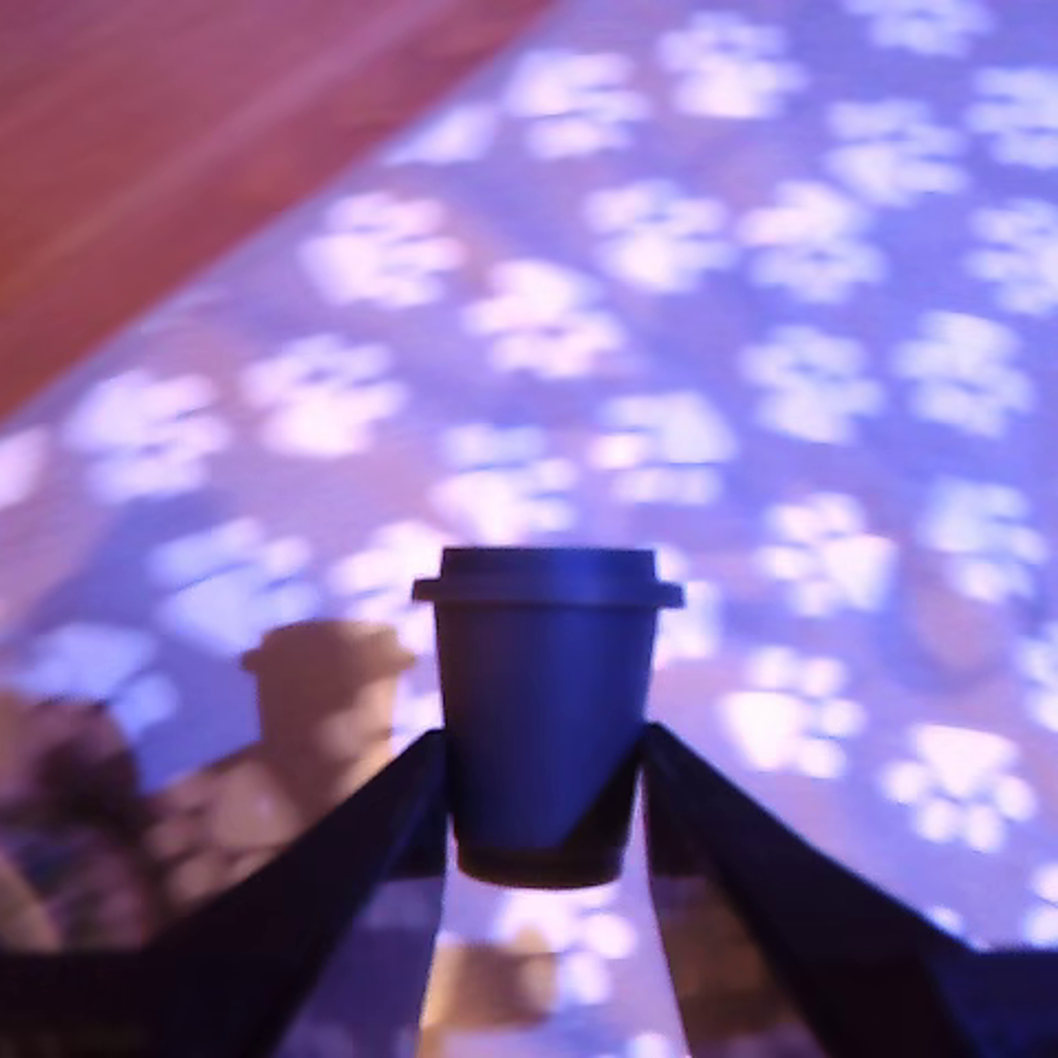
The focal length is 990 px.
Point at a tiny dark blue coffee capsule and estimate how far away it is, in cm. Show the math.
Position in the image: (545, 629)
Edges: (545, 887), (549, 550)
Span in pixels = √((549 - 545)² + (887 - 550)²) = 337 px
True span ≈ 4.2 cm
Distance = focal length · true span / span in pixels = 990 · 4.2 / 337 = 12.3 cm
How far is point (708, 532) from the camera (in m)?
0.248
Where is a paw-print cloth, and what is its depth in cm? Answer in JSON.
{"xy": [794, 296], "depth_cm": 25.9}
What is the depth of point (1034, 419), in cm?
25.9
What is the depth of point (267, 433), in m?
0.243
